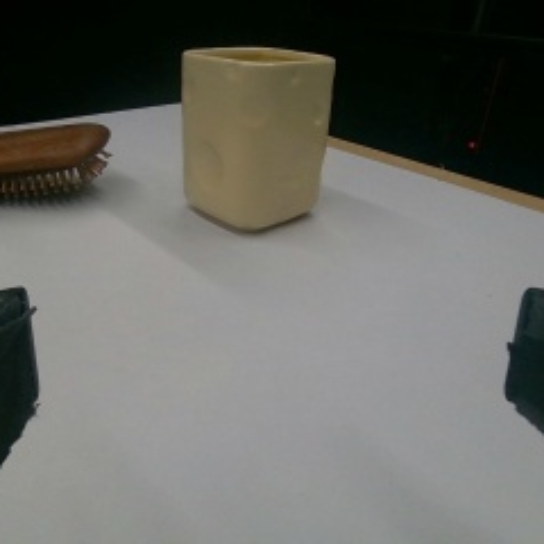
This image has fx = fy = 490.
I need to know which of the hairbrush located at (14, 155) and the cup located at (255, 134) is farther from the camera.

The hairbrush

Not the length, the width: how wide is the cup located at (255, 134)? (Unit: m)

0.099 m

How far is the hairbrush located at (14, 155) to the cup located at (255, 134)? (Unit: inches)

7.2 in

